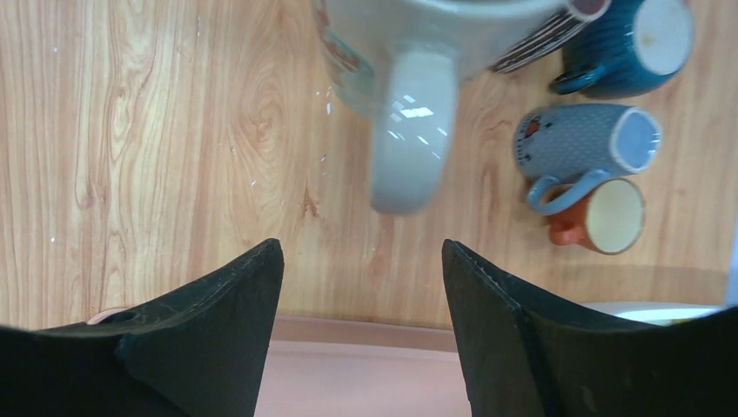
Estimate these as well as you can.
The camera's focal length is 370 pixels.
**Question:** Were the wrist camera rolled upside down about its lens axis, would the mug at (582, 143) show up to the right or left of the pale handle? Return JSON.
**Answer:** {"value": "left"}

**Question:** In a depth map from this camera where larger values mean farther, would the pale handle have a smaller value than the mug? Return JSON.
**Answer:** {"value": "yes"}

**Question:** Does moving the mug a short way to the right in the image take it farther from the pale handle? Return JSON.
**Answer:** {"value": "yes"}

